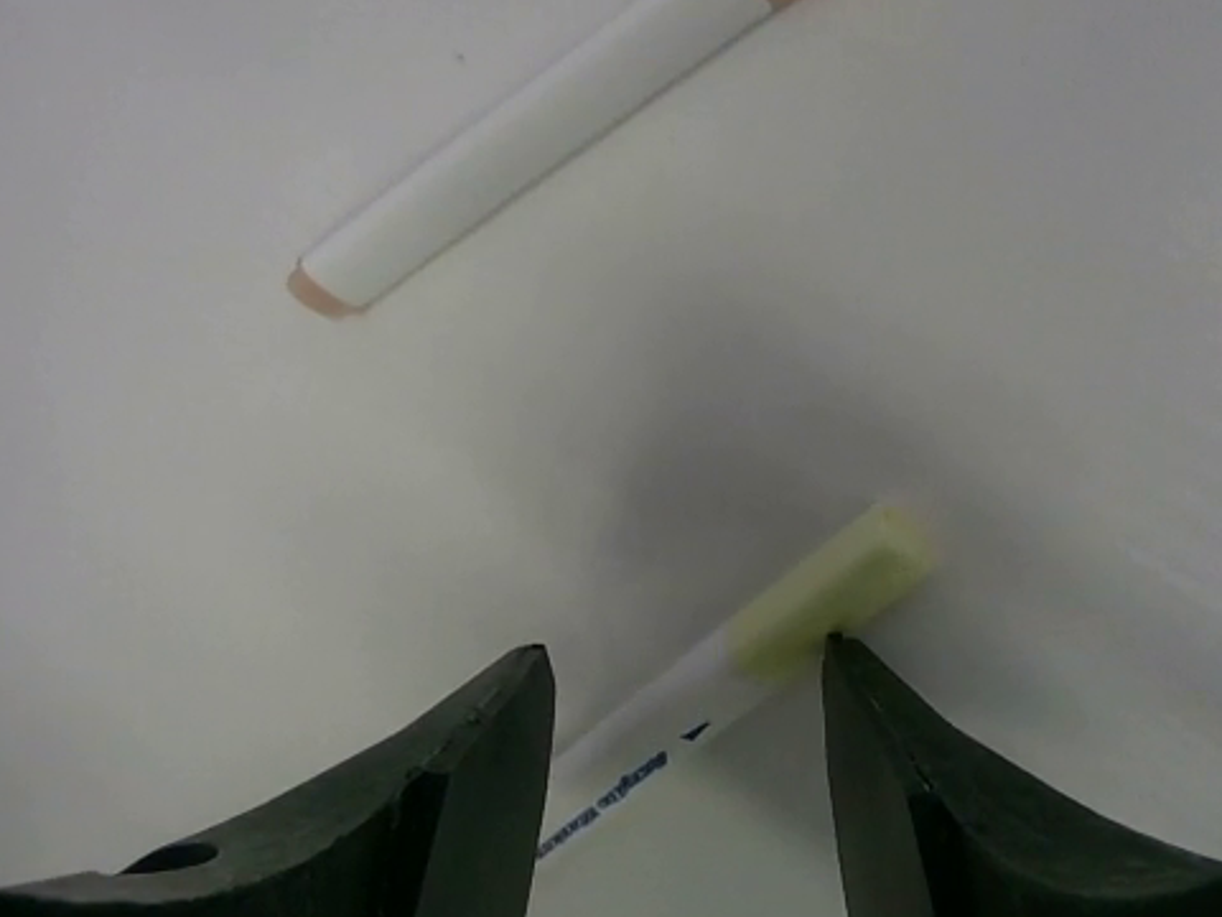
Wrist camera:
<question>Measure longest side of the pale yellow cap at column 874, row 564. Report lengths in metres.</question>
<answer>~0.036 metres</answer>
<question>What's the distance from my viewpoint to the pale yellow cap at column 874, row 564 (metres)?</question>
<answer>~0.144 metres</answer>
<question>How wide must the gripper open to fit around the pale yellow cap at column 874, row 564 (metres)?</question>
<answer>~0.012 metres</answer>
